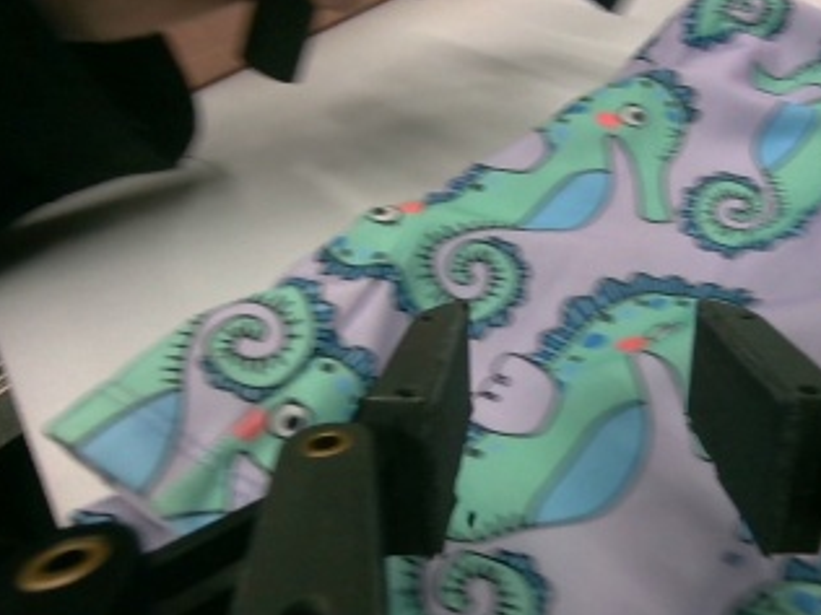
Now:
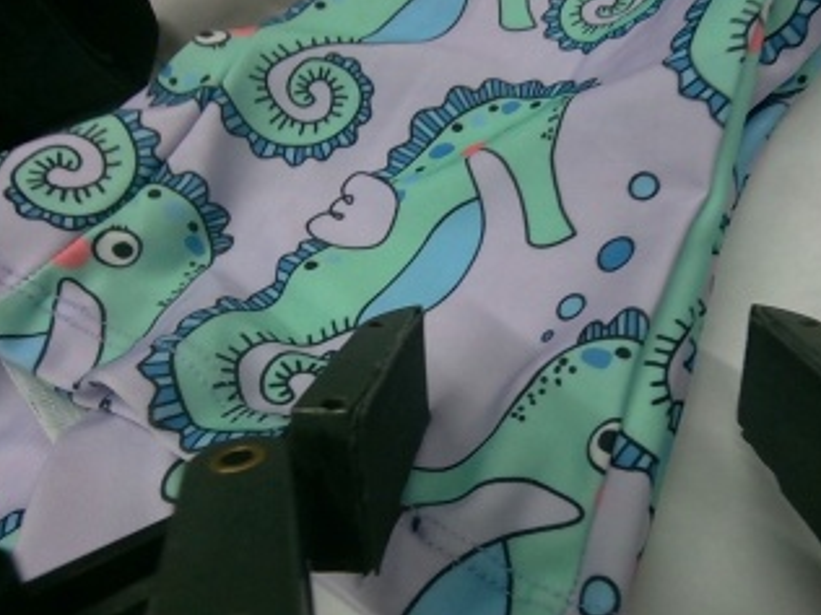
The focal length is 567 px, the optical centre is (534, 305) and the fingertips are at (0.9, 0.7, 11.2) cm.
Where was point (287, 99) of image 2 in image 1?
[447, 277]
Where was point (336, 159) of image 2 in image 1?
[489, 338]
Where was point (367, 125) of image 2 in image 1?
[520, 308]
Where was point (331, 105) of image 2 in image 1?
[488, 285]
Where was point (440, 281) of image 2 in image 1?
[606, 483]
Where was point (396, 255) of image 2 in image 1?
[559, 449]
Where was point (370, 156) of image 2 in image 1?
[521, 338]
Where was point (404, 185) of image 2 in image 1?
[564, 375]
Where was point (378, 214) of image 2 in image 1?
[534, 400]
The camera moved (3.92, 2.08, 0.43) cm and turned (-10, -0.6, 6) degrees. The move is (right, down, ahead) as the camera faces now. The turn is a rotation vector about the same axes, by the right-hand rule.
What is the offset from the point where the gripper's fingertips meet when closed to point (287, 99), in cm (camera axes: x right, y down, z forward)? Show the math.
Match in image 1: (447, 277)
Lens distortion: small
Without the rotation = (447, 277) rotated by (10, 0.6, -6) degrees = (443, 185)
Shift in x = 443 − 287 = 156 px
Pixels from centre = 443 − 534 = -91 px
Depth = (focal length × move right − pixels from centre × move ahead) / shift = (567 × 3.92 − (-91) × 0.43) / 156 = (2222.64 − (-39.13)) / 156 = 2261.77 / 156 = 14.5 cm
Right of the camera = (x − centre x) × depth / focal length = (287 − 534) × 14.5 / 567 = -6.3 cm
Down from the camera = (y − centre y) × depth / focal length = (99 − 305) × 14.5 / 567 = -5.3 cm
Offset = (right, down, depth) − fingertips = (-6.3, -5.3, 14.5) − (0.9, 0.7, 11.2) = (-7.2, -6.0, 3.3) cm
Would the fingertips close on that exact spot? no
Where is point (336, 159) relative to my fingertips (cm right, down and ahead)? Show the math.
Match in image 1: (489, 338)
Lens distortion: small
Without the rotation = (489, 338) rotated by (10, 0.6, -6) degrees = (493, 243)
Shift in x = 493 − 336 = 157 px
Pixels from centre = 493 − 534 = -41 px
Depth = (focal length × move right − pixels from centre × move ahead) / shift = (567 × 3.92 − (-41) × 0.43) / 157 = (2222.64 − (-17.63)) / 157 = 2240.27 / 157 = 14.3 cm
Right of the camera = (x − centre x) × depth / focal length = (336 − 534) × 14.3 / 567 = -5.0 cm
Down from the camera = (y − centre y) × depth / focal length = (159 − 305) × 14.3 / 567 = -3.7 cm
Offset = (right, down, depth) − fingertips = (-5.0, -3.7, 14.3) − (0.9, 0.7, 11.2) = (-5.9, -4.4, 3.1) cm
Would the fingertips close on that exact spot? no
